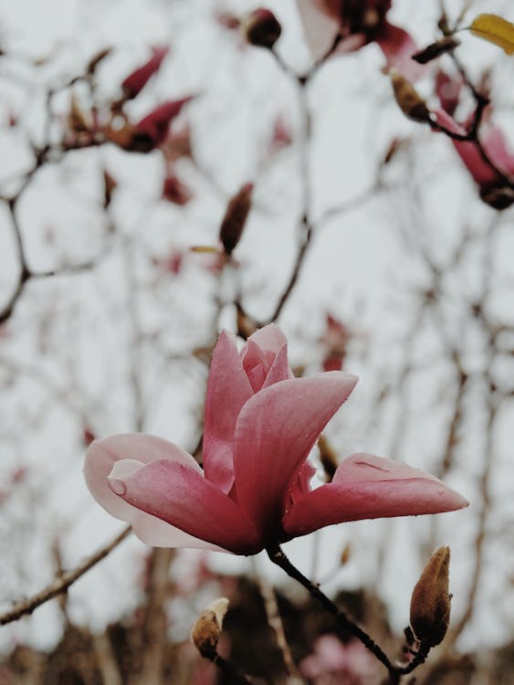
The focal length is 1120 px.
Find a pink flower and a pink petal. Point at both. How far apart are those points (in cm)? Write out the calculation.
Pink flower: pixel (255, 461), depth ≈ 38.7 cm
Pink petal: pixel (371, 494), depth ≈ 37.9 cm
Offset in the image plane ≈ 4.1 cm
Depth offset = 38.7 − 37.9 = 0.8 cm
Distance = √(offset in the image plane² + depth offset²) = √(4.1² + 0.8²) = 4.2 cm
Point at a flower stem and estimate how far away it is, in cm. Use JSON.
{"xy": [328, 605], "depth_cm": 41.1}
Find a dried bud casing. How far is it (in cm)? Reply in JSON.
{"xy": [432, 600], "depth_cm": 39.7}
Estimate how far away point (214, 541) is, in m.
0.396
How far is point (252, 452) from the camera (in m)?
0.386
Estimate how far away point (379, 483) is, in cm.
37.8
